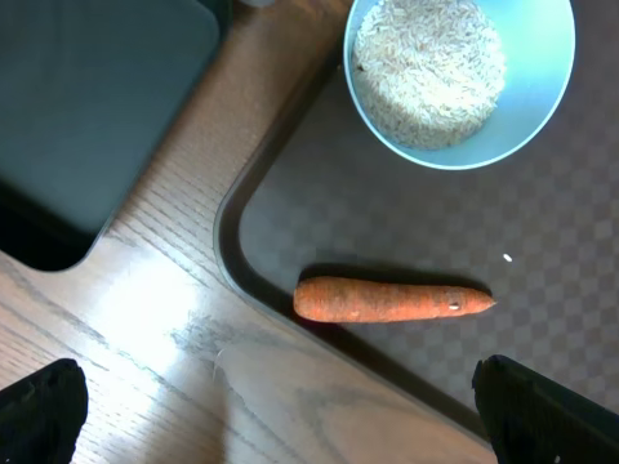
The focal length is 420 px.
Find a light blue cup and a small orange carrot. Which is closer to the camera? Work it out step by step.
Light blue cup: at (534, 23), depth ≈ 22.6 cm
Small orange carrot: at (333, 298), depth ≈ 25.2 cm
Compare the depths: 22.6 < 25.2
Answer: light blue cup
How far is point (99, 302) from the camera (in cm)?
27.7
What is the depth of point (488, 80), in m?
0.249
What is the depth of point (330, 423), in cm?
29.9
